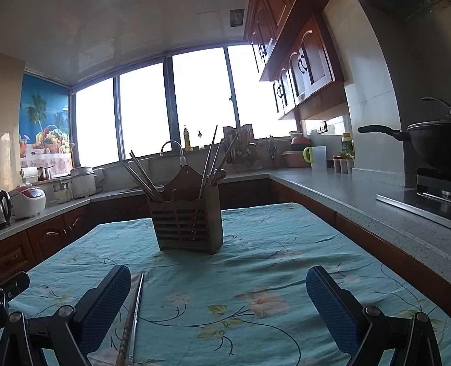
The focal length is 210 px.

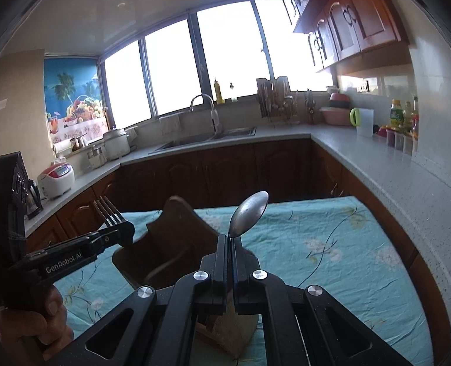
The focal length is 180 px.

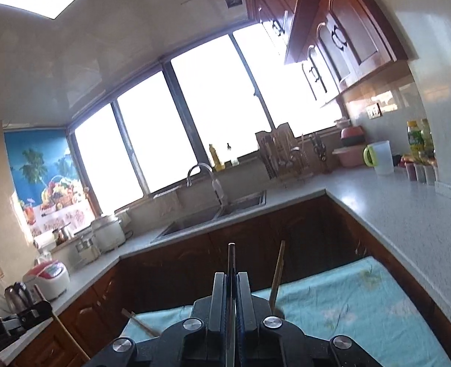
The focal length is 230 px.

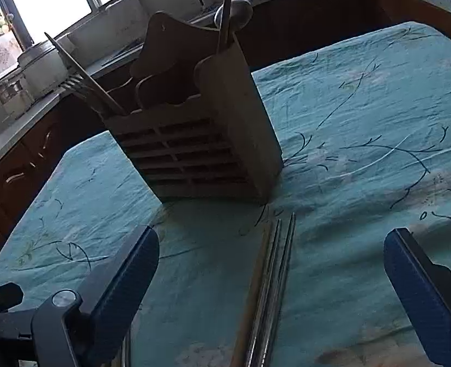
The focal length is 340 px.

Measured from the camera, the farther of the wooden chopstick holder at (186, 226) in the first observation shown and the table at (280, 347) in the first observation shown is the wooden chopstick holder.
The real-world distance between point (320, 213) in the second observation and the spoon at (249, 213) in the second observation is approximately 1.1 feet.
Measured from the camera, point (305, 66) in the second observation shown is 4.4 feet away.
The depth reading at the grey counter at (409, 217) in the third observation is 1.6 feet.
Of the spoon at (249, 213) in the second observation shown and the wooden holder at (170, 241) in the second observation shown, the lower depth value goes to the spoon.
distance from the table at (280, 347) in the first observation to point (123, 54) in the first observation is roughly 8.6 feet
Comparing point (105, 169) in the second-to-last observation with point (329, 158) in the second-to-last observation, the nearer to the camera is point (329, 158) in the second-to-last observation.
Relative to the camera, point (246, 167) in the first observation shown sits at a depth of 6.0 feet.
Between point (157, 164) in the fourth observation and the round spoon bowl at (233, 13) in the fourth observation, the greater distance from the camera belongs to point (157, 164) in the fourth observation.
